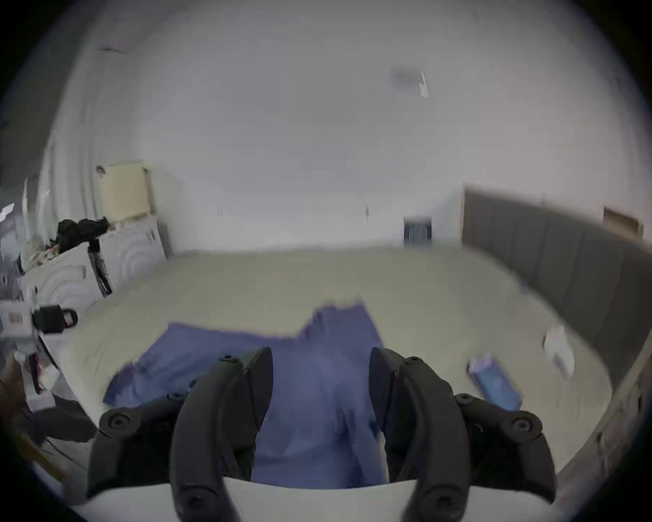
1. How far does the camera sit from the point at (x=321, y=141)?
41.6 in.
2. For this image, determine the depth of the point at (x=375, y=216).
45.2 in.
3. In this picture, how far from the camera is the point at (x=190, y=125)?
43.1 in.
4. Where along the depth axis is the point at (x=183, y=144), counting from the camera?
45.5 in.
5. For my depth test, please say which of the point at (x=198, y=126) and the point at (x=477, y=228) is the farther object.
The point at (x=198, y=126).
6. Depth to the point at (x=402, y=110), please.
36.2 in.
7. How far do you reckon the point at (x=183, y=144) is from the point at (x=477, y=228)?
81.9 in.
